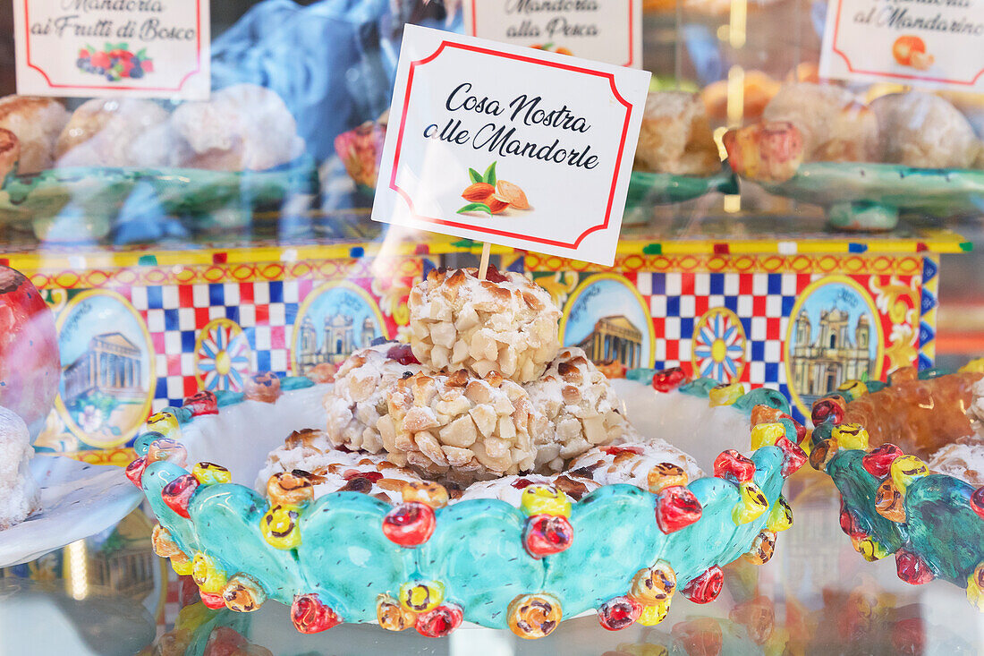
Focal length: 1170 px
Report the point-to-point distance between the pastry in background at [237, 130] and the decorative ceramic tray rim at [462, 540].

358 millimeters.

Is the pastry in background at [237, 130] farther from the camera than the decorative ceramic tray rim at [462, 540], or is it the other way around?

The pastry in background.

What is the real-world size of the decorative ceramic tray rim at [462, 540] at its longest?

255 millimeters.

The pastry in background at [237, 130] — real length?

74 millimeters.

